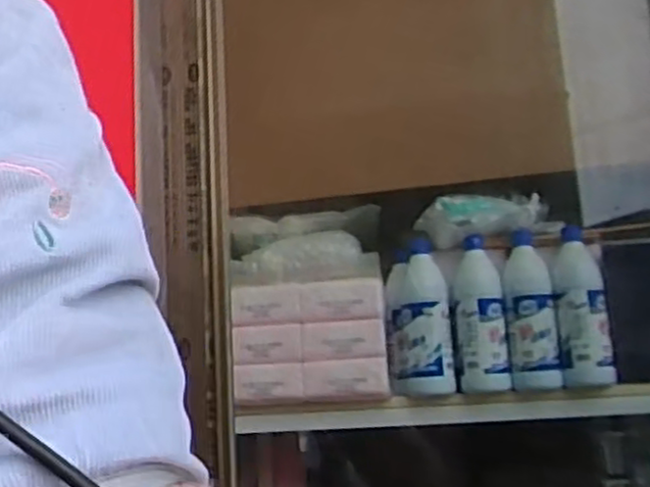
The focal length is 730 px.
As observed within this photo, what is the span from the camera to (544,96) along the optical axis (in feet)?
3.811

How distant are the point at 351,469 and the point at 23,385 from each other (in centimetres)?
204.1

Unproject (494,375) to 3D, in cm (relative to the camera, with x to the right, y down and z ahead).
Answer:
(23.1, 18.0, 99.5)

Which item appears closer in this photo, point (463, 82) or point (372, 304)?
point (372, 304)

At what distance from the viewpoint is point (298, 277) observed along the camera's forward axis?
1094 millimetres

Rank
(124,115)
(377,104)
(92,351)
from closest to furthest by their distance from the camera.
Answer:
(92,351) → (124,115) → (377,104)

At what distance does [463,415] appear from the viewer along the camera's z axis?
1016 mm

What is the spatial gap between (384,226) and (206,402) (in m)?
0.428

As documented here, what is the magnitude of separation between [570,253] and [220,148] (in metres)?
0.536

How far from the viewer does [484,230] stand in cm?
108.3

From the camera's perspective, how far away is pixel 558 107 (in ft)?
3.683

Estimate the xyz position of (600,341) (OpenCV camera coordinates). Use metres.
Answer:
(0.365, 0.130, 0.968)

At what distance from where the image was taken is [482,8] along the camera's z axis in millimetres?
1413

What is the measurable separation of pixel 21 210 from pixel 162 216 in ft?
2.290

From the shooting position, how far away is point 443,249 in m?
1.106

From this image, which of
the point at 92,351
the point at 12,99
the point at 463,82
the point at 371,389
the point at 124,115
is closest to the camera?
the point at 92,351

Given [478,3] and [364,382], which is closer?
[364,382]

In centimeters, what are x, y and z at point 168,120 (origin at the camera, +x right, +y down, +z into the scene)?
(-21.1, -16.6, 98.3)

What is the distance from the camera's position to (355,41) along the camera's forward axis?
1716mm

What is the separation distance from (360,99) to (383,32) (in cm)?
16.7

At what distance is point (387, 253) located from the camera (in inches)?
46.10

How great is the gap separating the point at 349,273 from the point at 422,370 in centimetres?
17.6

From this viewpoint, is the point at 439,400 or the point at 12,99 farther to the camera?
the point at 439,400
